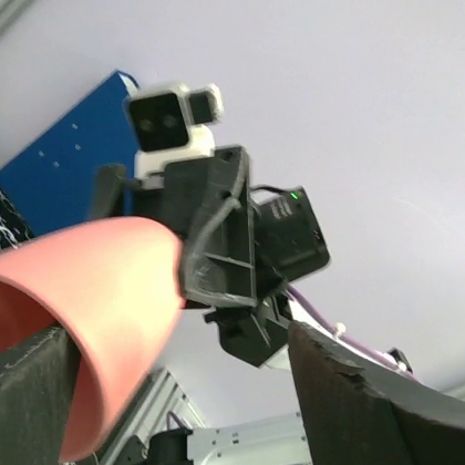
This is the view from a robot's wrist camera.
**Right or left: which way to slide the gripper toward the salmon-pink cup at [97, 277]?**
Left

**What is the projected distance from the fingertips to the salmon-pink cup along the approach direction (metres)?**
0.017 m

